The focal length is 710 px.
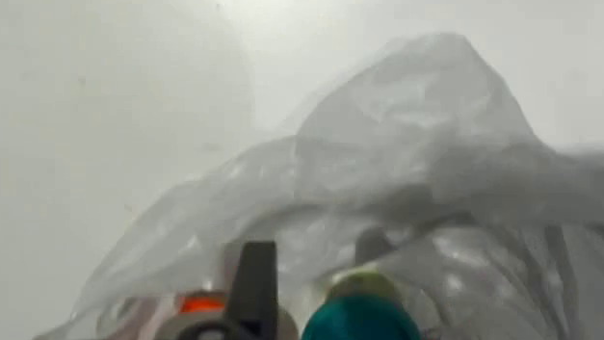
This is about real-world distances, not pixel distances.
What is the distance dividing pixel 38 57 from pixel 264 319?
0.25m

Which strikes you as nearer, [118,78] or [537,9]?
[537,9]

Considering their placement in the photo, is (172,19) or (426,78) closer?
(426,78)

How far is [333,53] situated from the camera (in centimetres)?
31.7

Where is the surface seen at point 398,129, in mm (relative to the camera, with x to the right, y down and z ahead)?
(38, -16, 278)

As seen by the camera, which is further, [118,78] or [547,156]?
[118,78]

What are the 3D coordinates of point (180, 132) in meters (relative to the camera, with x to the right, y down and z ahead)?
(-0.056, -0.017, 0.332)

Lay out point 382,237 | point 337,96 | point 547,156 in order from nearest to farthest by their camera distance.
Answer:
point 547,156 < point 337,96 < point 382,237

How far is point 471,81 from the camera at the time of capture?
266mm

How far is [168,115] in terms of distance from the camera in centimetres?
33.1

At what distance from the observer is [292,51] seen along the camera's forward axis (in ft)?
1.05

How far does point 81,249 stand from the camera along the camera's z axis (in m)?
0.35

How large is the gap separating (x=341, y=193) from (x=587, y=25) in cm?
13.9

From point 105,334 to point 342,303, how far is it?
0.294ft

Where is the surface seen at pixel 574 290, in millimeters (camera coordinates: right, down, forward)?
(122, 54, 311)

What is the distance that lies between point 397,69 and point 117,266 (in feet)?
0.51

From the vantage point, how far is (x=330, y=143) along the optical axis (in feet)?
0.89

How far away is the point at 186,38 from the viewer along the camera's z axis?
0.32m

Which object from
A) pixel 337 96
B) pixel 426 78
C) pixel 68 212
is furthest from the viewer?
pixel 68 212

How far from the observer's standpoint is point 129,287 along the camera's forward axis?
24.9 centimetres

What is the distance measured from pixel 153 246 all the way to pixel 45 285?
0.07 meters

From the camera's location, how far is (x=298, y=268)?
251 millimetres

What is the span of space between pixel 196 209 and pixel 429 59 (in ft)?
0.40
